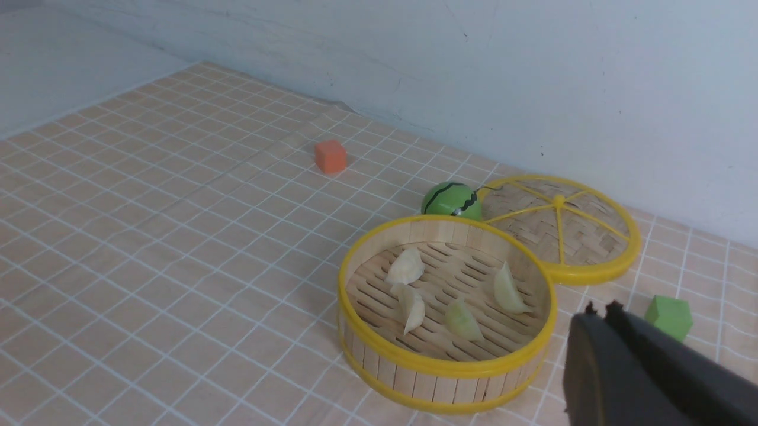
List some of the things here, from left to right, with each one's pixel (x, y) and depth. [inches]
orange block: [330, 156]; 31.8 in
white dumpling: [408, 267]; 23.2 in
white dumpling: [411, 303]; 21.4 in
round bamboo steamer basket: [429, 368]; 18.3 in
green ball: [449, 197]; 25.9 in
white dumpling: [507, 295]; 22.5 in
yellow bamboo steamer lid: [580, 235]; 26.6 in
green block: [672, 316]; 22.3 in

